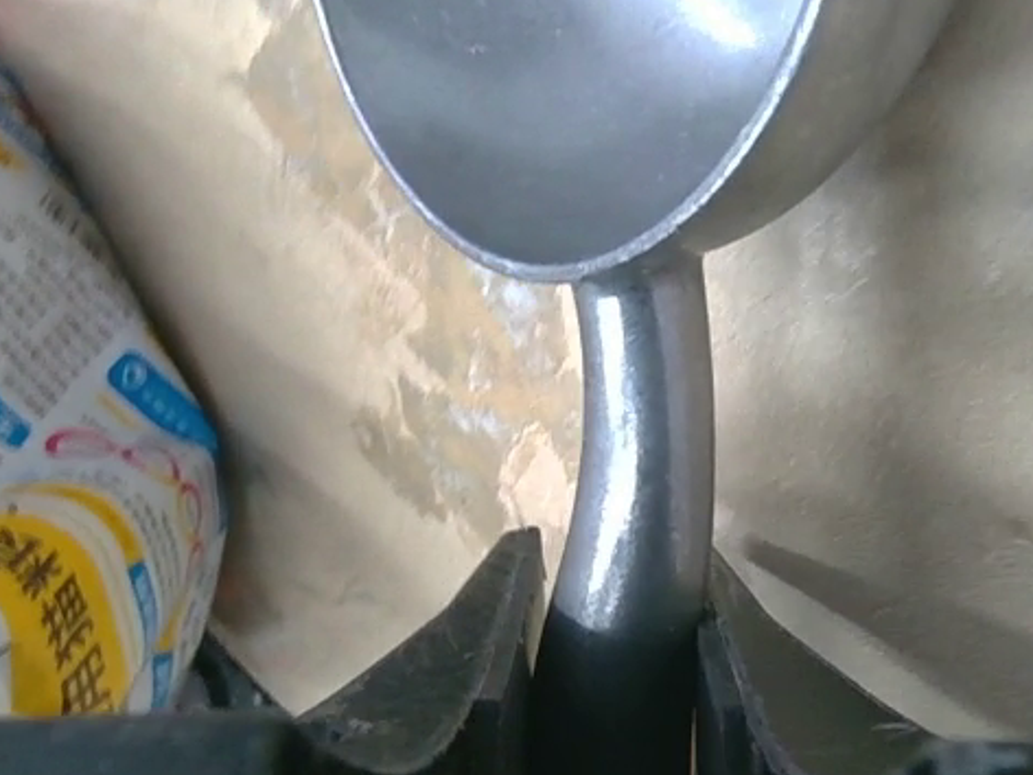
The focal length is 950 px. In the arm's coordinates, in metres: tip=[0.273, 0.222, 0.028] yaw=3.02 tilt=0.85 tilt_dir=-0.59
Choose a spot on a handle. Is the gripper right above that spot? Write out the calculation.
Handle: pixel (616, 657)
Going straight down, the gripper lands at: (699, 556)
Gap right in the picture ~ 0.025 m (as if seen from straight overhead; perspective puts the point's pixel left of the landing spot)
Gap up in the picture ~ 0.019 m (as if seen from straight overhead; perspective puts the point's pixel below the landing spot)
Picture right, in the arm's axes = (cos(yaw), sin(yaw)) = (cos(3.02), sin(3.02)) = (-0.993, 0.121)
Picture up, in the arm's axes = (-sin(yaw), cos(yaw)) = (-0.121, -0.993)
Move = gap right * picture right + gap up * picture up = 0.025 * (-0.993, 0.121) + 0.019 * (-0.121, -0.993) = (-0.027, -0.016) m
Target = tip + move = (0.273, 0.222) + (-0.027, -0.016) = (0.246, 0.206) m
Distance to move = sqrt((-0.027)**2 + (-0.016)**2) = 0.031 m
Lined up (within 0.02 m)? 0.031 >= 0.02, so no
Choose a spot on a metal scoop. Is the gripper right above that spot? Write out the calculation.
Metal scoop: pixel (622, 64)
Going straight down, the gripper lands at: (699, 556)
Gap right in the picture ~ 0.001 m
Gap up in the picture ~ 0.079 m
Picture right, in the arm's axes = (cos(yaw), sin(yaw)) = (cos(3.02), sin(3.02)) = (-0.993, 0.121)
Picture up, in the arm's axes = (-sin(yaw), cos(yaw)) = (-0.121, -0.993)
Move = gap right * picture right + gap up * picture up = 0.001 * (-0.993, 0.121) + 0.079 * (-0.121, -0.993) = (-0.011, -0.078) m
Target = tip + move = (0.273, 0.222) + (-0.011, -0.078) = (0.262, 0.144) m
Distance to move = sqrt((-0.011)**2 + (-0.078)**2) = 0.079 m
Lined up (within 0.02 m)? 0.079 >= 0.02, so no
